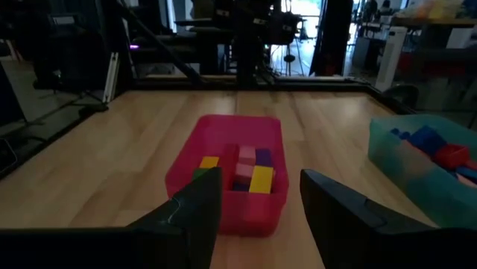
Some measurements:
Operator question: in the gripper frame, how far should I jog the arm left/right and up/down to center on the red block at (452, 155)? The gripper should go 27.3 cm right and 8.2 cm down.
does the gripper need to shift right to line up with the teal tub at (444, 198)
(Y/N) Y
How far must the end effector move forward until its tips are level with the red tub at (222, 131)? Estimated 27.8 cm.
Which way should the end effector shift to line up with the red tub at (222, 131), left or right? Left, I think.
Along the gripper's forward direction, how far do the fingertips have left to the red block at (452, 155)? Looks like 19.7 cm.
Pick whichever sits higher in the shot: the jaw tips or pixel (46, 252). In the shot, the jaw tips appear higher than pixel (46, 252).
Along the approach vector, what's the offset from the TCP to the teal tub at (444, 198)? Estimated 12.8 cm.
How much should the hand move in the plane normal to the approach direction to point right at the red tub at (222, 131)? To line the gripper up with the red tub at (222, 131) in its own frame, it should move 4.1 cm left and 7.7 cm down.
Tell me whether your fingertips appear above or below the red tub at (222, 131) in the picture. The fingertips appear below the red tub at (222, 131) in the picture.
